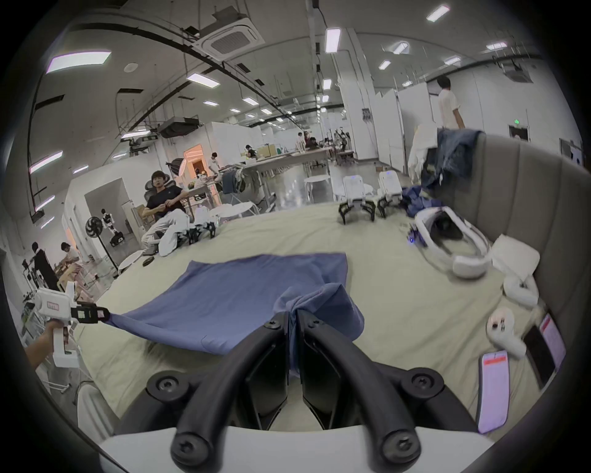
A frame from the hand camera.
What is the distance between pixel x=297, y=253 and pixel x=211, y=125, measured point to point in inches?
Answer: roughly 293.0 inches
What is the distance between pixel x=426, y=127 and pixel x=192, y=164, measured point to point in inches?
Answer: roughly 317.2 inches
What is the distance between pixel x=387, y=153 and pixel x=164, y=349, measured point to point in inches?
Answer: roughly 195.2 inches
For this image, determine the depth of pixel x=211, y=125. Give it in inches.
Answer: roughly 216.3 inches
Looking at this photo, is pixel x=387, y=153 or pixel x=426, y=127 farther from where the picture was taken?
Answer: pixel x=387, y=153
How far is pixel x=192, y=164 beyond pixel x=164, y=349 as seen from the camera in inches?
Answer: roughly 234.3 inches
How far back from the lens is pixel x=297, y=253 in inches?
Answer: roughly 23.6 inches
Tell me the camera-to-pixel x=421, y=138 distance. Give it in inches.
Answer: roughly 24.0 inches
